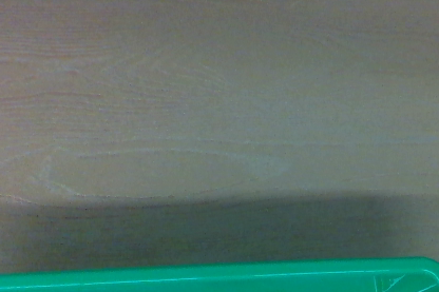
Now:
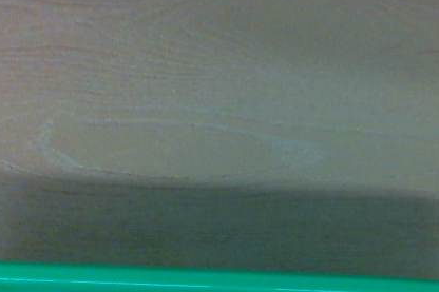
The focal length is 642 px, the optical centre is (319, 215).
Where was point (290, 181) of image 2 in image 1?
[261, 191]
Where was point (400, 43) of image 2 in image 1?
[345, 67]
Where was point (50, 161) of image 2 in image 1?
[51, 192]
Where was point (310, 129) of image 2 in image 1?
[274, 145]
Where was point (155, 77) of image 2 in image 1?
[137, 112]
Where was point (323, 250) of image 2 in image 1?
[294, 248]
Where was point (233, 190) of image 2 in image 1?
[212, 203]
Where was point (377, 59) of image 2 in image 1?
[326, 82]
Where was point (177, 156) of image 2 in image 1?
[162, 178]
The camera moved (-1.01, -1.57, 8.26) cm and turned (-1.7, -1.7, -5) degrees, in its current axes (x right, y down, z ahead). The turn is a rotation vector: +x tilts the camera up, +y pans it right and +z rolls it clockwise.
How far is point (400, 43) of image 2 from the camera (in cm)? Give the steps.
Same point in image 1: (345, 67)
Lens distortion: small
With the camera's turn undone = (345, 67) rotated by (1.7, 1.7, 5) degrees = (378, 50)
Disparity in x = 378 - 400 = -22 px
Pixels from centre = 378 - 319 = 59 px
Depth = (focal length * move right - pixels from centre * move ahead) / disparity = (642 * (-1.01) - 59 * 8.26) / (-22) = (-648.42 - 487.34) / (-22) = -1135.76 / (-22) = 51.6 cm
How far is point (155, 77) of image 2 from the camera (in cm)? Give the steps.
Same point in image 1: (137, 112)
Lens distortion: small
With the camera's turn undone = (137, 112) rotated by (1.7, 1.7, 5) degrees = (167, 79)
Disparity in x = 167 - 155 = 12 px
Pixels from centre = 167 - 319 = -152 px
Depth = (focal length * move right - pixels from centre * move ahead) / disparity = (642 * (-1.01) - (-152) * 8.26) / 12 = (-648.42 - (-1255.52)) / 12 = 607.1 / 12 = 50.6 cm
